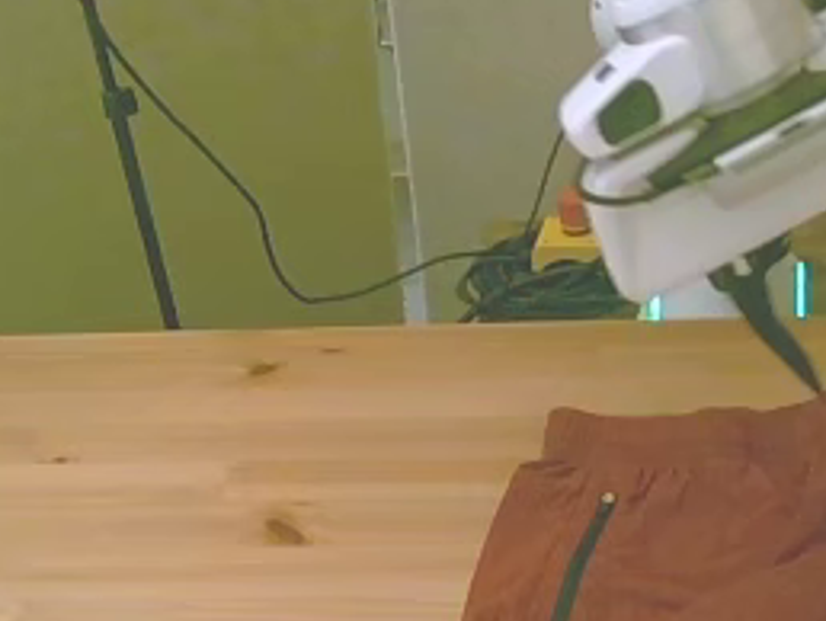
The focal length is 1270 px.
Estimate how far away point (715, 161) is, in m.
0.611
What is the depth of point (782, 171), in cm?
61.4
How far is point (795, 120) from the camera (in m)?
0.607
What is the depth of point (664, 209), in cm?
61.8
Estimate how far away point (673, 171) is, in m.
0.608
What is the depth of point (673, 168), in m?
0.606
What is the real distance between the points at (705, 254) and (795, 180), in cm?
5.6
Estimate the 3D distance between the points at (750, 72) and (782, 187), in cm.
7.0
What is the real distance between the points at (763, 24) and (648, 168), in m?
0.083
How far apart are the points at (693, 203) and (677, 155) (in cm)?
3.0
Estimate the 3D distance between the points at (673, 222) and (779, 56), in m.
0.094
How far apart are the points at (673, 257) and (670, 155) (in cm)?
5.4
